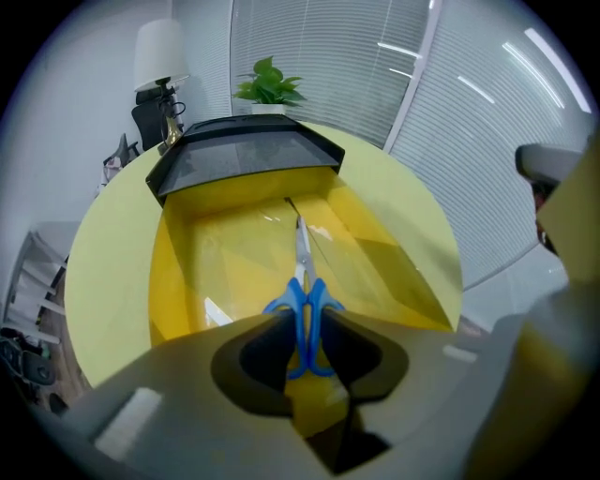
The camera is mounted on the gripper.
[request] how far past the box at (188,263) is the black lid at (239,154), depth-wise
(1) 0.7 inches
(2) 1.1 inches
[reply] (2)
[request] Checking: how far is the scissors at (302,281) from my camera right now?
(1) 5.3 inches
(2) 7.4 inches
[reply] (1)
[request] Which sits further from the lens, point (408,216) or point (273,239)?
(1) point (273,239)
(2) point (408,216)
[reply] (2)
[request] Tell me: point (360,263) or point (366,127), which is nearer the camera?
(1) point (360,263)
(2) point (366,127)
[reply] (1)
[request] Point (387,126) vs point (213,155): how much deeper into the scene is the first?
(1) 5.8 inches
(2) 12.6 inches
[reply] (2)
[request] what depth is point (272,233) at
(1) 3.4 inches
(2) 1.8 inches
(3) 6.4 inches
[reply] (3)
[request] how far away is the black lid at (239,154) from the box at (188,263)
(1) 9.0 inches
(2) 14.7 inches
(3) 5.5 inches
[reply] (3)
